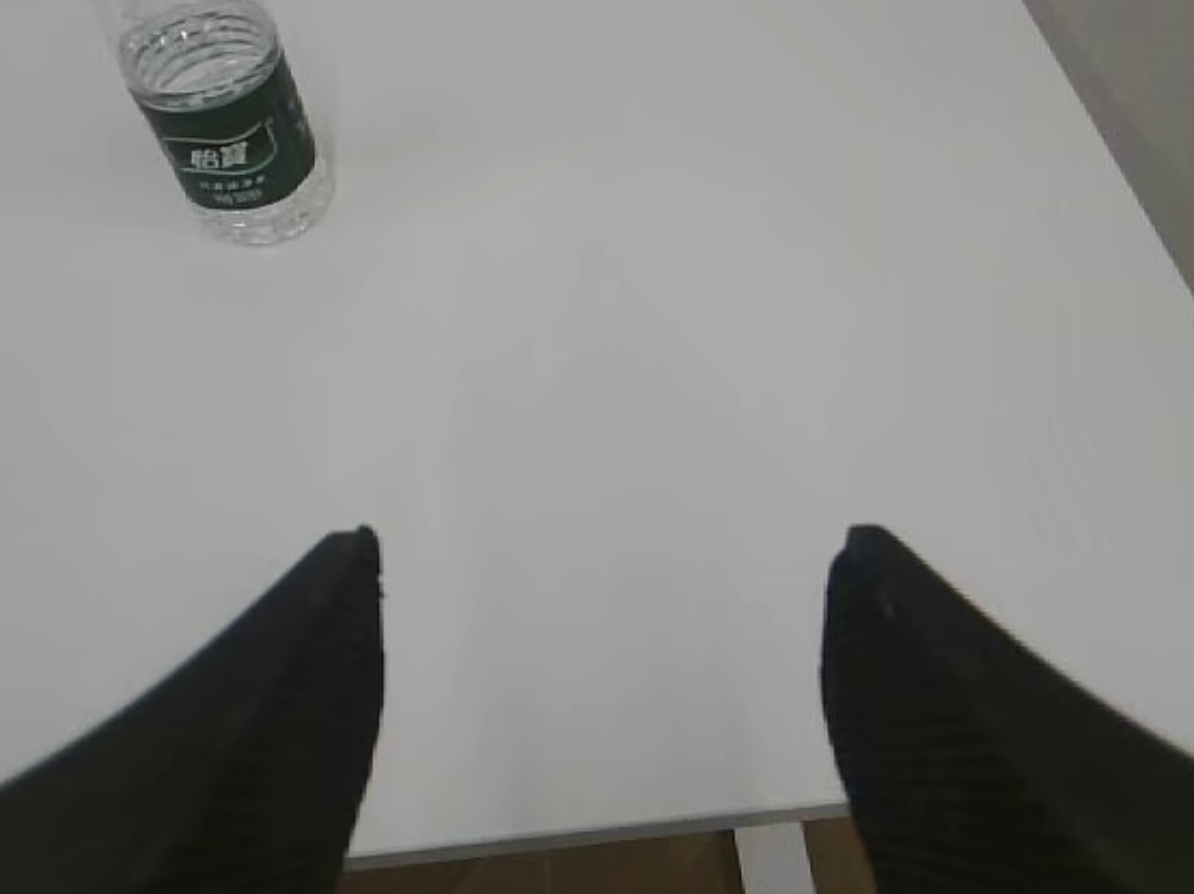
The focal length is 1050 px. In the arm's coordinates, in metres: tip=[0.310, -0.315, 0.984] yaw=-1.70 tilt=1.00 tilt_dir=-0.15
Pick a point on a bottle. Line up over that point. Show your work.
Bottle: at (186, 24)
Where the gripper would land: (562, 845)
Error right in the picture ≈ -0.139 m
Error up in the picture ≈ 0.265 m
Picture right, in the arm's axes = (cos(yaw), sin(yaw)) = (cos(-1.70), sin(-1.70)) = (-0.129, -0.992)
Picture up, in the arm's axes = (-sin(yaw), cos(yaw)) = (0.992, -0.129)
Move = error right × picture right + error up × picture up = -0.139 × (-0.129, -0.992) + 0.265 × (0.992, -0.129) = (0.281, 0.104) m
Goal = tip + move = (0.310, -0.315) + (0.281, 0.104) = (0.591, -0.211) m
Length of the move = √(0.281² + 0.104²) = 0.300 m
Lined up before moving (within 0.02 m)? 0.300 ≥ 0.02, so no
